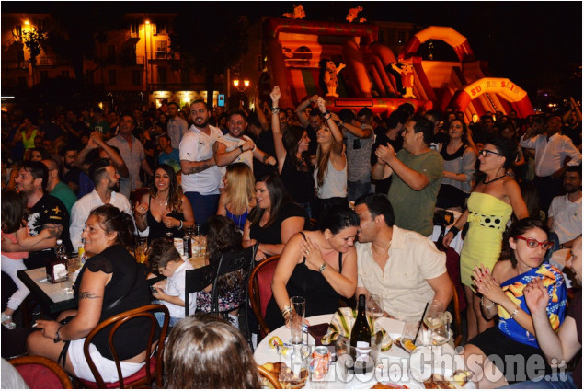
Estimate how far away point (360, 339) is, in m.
2.12
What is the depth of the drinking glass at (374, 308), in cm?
221.3
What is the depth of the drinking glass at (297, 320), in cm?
219.3
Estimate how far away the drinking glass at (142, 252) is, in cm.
371.3
